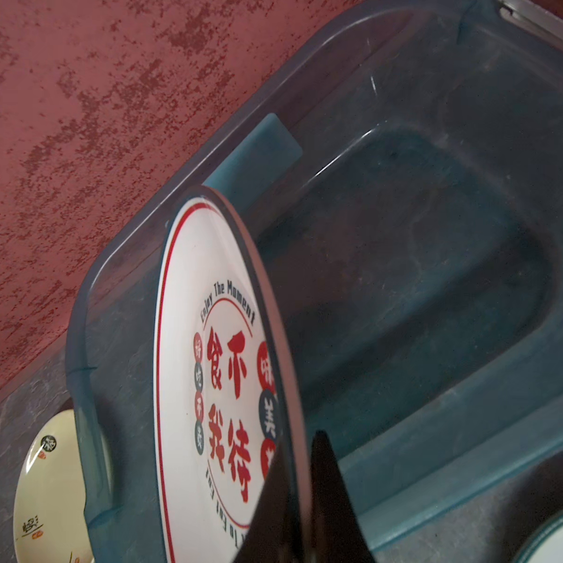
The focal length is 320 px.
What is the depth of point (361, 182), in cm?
27.0
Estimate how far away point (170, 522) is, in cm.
18.6
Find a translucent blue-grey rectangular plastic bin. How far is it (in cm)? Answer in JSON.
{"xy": [498, 229], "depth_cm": 21.5}
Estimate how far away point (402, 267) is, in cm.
23.7
